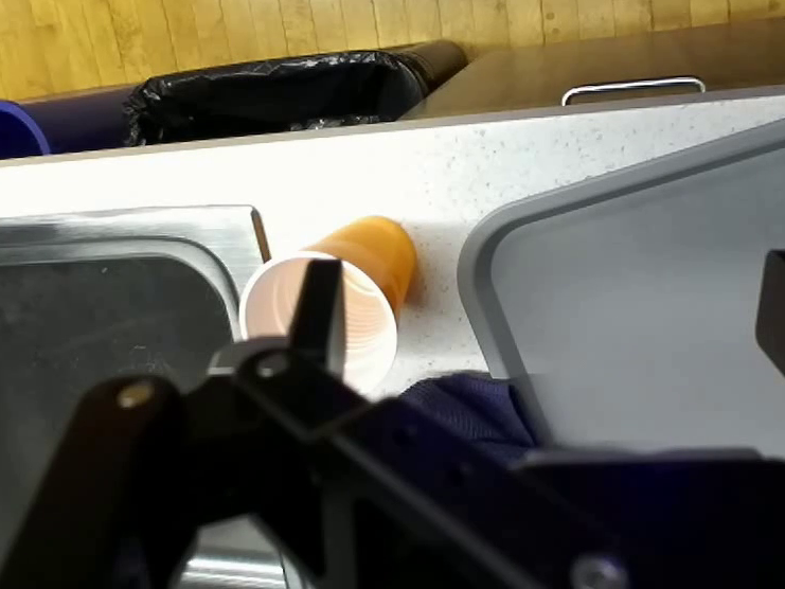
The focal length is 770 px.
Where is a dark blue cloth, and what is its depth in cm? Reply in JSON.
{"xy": [468, 399], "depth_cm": 52.3}
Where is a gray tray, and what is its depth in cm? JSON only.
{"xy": [609, 269], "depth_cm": 49.9}
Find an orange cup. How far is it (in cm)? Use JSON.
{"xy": [370, 243], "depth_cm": 47.6}
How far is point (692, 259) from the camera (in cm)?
48.3
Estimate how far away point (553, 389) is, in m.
0.534
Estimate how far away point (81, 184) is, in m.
0.587
